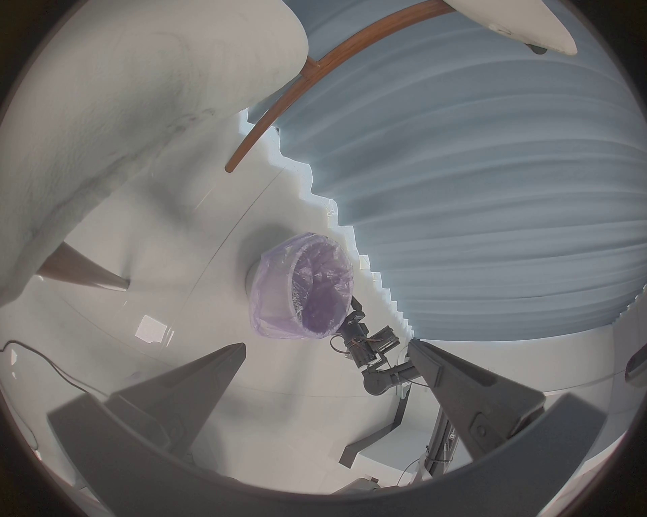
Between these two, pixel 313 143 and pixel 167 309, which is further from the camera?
pixel 313 143

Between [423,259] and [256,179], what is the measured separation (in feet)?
2.73

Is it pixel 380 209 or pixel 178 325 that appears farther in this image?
pixel 380 209

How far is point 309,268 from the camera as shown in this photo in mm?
457

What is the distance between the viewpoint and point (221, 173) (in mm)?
438

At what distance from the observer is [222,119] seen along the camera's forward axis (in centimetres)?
42.3

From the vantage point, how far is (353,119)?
411 millimetres

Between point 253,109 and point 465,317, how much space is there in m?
1.80

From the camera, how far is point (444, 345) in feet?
5.46

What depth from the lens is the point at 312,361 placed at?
2.113 ft

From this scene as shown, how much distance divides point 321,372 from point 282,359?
242 mm

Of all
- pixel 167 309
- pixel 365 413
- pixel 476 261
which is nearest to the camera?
pixel 167 309

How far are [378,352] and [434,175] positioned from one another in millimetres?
602

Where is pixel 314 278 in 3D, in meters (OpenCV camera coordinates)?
(-0.025, 0.052, 0.483)

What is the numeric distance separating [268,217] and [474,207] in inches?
30.47

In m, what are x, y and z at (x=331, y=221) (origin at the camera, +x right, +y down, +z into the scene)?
(0.036, -0.181, 0.821)

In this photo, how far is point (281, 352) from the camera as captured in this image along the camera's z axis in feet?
1.78

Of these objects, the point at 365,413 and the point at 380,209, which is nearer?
the point at 380,209

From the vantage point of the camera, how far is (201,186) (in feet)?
1.29

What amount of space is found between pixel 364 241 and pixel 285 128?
62.4 cm

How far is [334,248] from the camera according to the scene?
0.43 meters

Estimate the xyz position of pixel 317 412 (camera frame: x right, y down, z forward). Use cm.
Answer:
(-2.8, 69.4, 63.2)

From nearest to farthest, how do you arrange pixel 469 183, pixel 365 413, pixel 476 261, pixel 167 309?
pixel 167 309
pixel 469 183
pixel 476 261
pixel 365 413
